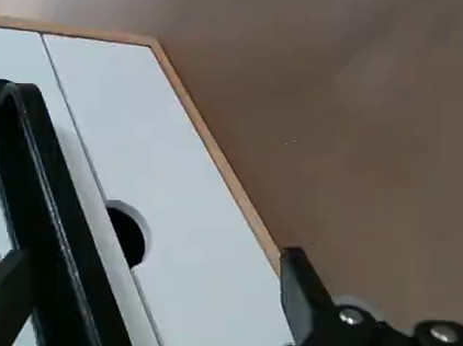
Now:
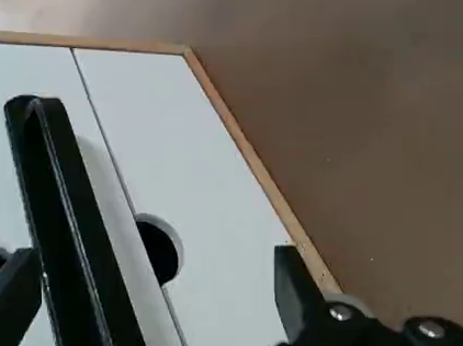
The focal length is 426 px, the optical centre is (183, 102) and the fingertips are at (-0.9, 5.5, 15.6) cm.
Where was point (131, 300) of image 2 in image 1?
[111, 286]
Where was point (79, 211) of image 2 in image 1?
[58, 198]
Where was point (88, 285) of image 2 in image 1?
[68, 267]
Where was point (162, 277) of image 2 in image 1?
[131, 260]
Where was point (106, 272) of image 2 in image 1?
[85, 256]
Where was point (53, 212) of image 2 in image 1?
[28, 197]
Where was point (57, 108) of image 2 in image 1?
[34, 95]
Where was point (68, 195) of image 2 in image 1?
[48, 181]
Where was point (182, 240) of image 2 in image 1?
[151, 228]
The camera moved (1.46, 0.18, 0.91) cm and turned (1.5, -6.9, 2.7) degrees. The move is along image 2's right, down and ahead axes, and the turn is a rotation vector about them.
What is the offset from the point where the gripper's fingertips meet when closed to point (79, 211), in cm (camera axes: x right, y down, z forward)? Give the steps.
Same point in image 1: (58, 198)
Lens distortion: small
Without the rotation = (58, 198) rotated by (-1.5, 6.9, -2.7) degrees = (116, 212)
Shift in x = 116 − 79 = 37 px
Pixels from centre = 116 − 183 = -67 px
Depth = (focal length × move right − pixels from centre × move ahead) / shift = (426 × 1.46 − (-67) × 0.91) / 37 = (621.96 − (-60.97)) / 37 = 682.93 / 37 = 18.5 cm
Right of the camera = (x − centre x) × depth / focal length = (79 − 183) × 18.5 / 426 = -4.5 cm
Down from the camera = (y − centre y) × depth / focal length = (211 − 102) × 18.5 / 426 = 4.7 cm
Offset = (right, down, depth) − fingertips = (-4.5, 4.7, 18.5) − (-0.9, 5.5, 15.6) = (-3.6, -0.8, 2.9) cm
Would closing now pinch that exact spot? no
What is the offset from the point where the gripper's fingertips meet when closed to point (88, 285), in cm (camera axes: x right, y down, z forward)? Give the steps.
Same point in image 1: (68, 267)
Lens distortion: small
Without the rotation = (68, 267) rotated by (-1.5, 6.9, -2.7) degrees = (129, 280)
Shift in x = 129 − 88 = 41 px
Pixels from centre = 129 − 183 = -54 px
Depth = (focal length × move right − pixels from centre × move ahead) / shift = (426 × 1.46 − (-54) × 0.91) / 41 = (621.96 − (-49.14)) / 41 = 671.1 / 41 = 16.4 cm
Right of the camera = (x − centre x) × depth / focal length = (88 − 183) × 16.4 / 426 = -3.7 cm
Down from the camera = (y − centre y) × depth / focal length = (285 − 102) × 16.4 / 426 = 7.0 cm
Offset = (right, down, depth) − fingertips = (-3.7, 7.0, 16.4) − (-0.9, 5.5, 15.6) = (-2.8, 1.5, 0.8) cm
Would closing now pinch that exact spot? maybe
